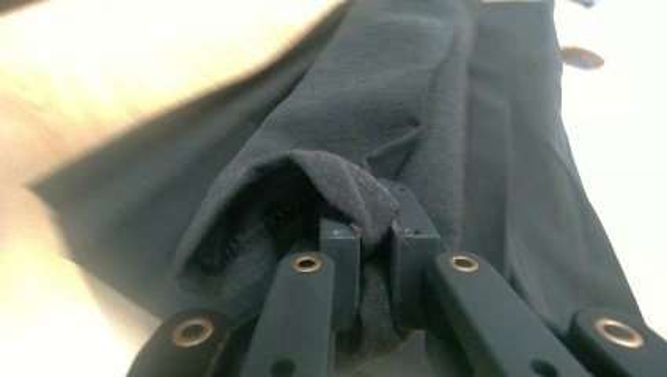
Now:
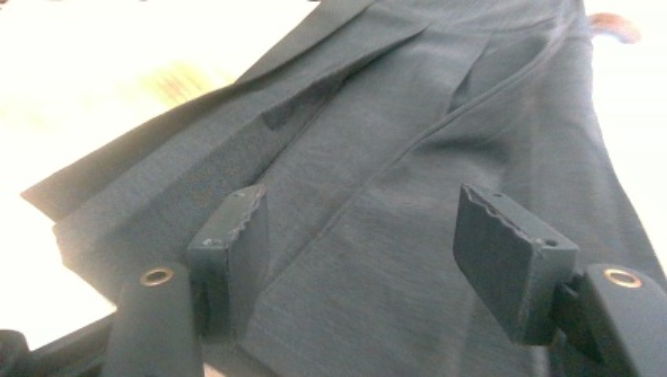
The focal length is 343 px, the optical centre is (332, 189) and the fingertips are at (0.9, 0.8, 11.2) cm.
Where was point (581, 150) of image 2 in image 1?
[549, 164]
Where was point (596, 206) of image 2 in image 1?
[560, 209]
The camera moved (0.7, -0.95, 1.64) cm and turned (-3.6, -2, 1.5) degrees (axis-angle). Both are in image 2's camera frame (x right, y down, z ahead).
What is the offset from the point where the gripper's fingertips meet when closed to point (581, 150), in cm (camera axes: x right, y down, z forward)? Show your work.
Match in image 1: (549, 164)
Lens distortion: small, but there's too little parallax to triangulate reliably
Depth by eye ≈ 23.7 cm
Right of the camera ≈ 17.4 cm
Down from the camera ≈ -2.8 cm
From the fingertips = (right, down, depth) − fingertips = (17.4, -2.8, 23.7) − (0.9, 0.8, 11.2) = (16.5, -3.6, 12.5) cm
Between the fingers? no
